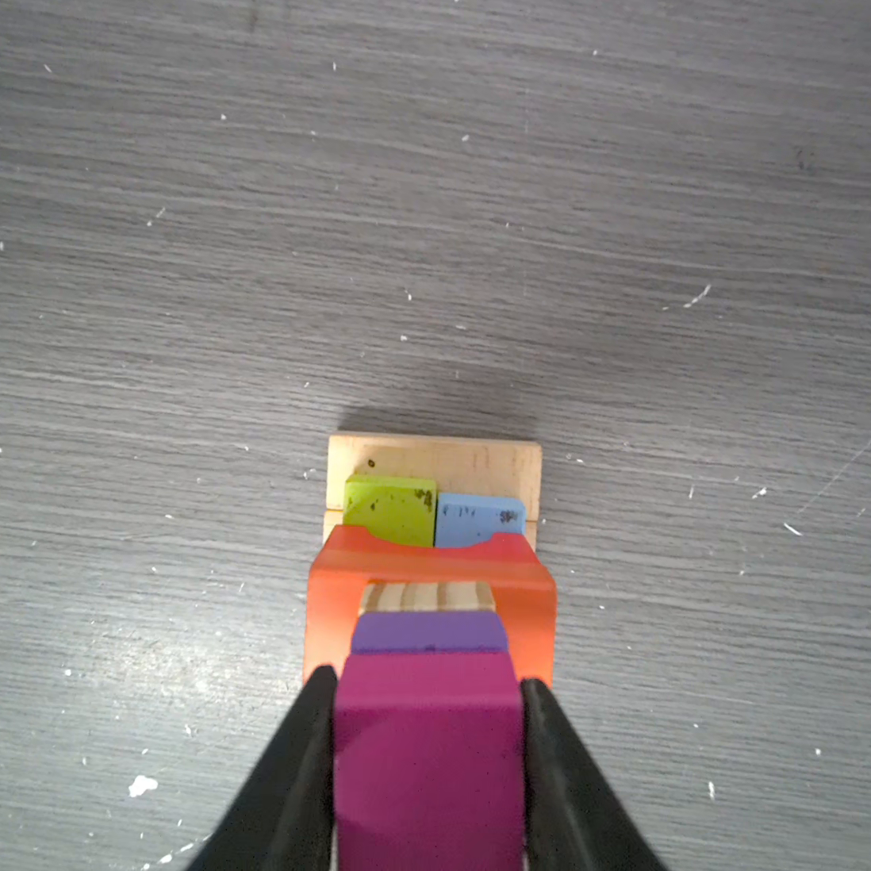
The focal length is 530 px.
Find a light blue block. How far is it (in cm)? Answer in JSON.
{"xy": [477, 520], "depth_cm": 16.8}
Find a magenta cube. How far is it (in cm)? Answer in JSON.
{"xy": [427, 761], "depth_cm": 7.4}
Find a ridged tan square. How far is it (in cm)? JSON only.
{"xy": [427, 596], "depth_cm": 11.2}
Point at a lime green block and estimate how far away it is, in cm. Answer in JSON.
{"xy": [391, 508], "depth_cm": 16.9}
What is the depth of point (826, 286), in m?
0.19
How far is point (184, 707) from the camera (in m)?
0.20
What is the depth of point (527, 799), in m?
0.07
